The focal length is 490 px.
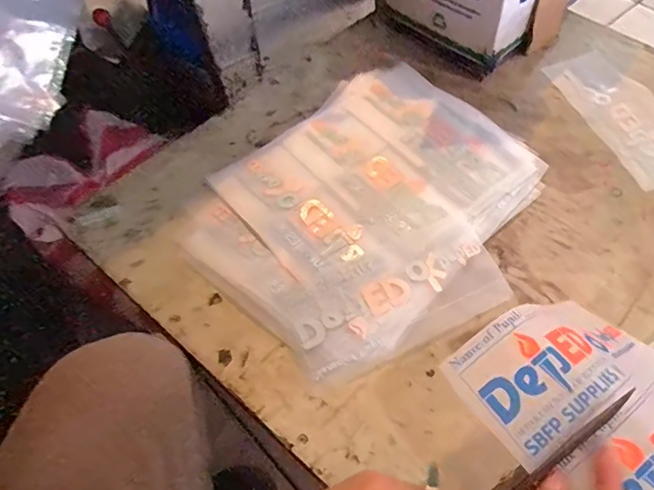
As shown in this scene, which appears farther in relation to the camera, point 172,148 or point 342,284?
point 172,148

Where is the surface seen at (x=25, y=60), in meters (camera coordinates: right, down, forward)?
(-0.394, -0.245, 0.714)

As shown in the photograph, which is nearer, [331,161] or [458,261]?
[458,261]

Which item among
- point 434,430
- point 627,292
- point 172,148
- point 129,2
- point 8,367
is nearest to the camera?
point 434,430

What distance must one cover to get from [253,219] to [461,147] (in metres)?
0.265

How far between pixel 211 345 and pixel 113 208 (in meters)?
0.200

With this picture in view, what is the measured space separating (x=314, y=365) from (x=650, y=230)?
1.410 feet

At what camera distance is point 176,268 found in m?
0.535

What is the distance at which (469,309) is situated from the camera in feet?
1.608

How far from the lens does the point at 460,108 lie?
0.629m

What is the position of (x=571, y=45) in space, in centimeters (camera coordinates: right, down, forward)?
(37.0, -30.1, 70.2)

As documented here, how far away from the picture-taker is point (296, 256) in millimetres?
526

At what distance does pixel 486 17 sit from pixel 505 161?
0.625 ft

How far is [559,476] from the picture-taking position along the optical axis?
331 millimetres

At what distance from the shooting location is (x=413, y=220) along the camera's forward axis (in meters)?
0.550

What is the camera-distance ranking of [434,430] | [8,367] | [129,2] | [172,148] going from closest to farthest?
[434,430], [172,148], [8,367], [129,2]

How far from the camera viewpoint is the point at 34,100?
74.1 centimetres

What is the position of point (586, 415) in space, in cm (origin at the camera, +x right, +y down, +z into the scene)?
(19.4, 12.8, 34.2)

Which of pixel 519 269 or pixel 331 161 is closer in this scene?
pixel 519 269

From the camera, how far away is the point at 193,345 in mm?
486

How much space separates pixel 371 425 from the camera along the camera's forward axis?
43.9 cm

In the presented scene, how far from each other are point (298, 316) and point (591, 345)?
27.2 centimetres

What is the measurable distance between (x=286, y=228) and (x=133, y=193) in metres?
0.178
